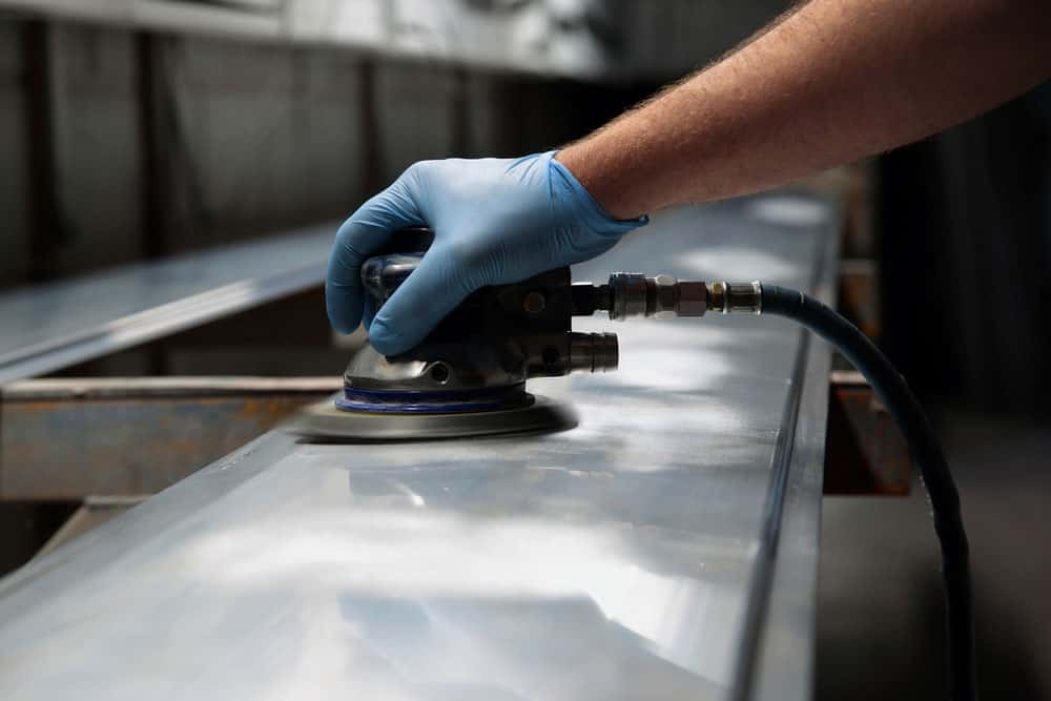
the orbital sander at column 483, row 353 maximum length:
9.0 inches
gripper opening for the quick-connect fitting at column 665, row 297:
0.8 inches
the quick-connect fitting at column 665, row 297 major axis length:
3.9 inches
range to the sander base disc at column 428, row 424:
35.6 inches
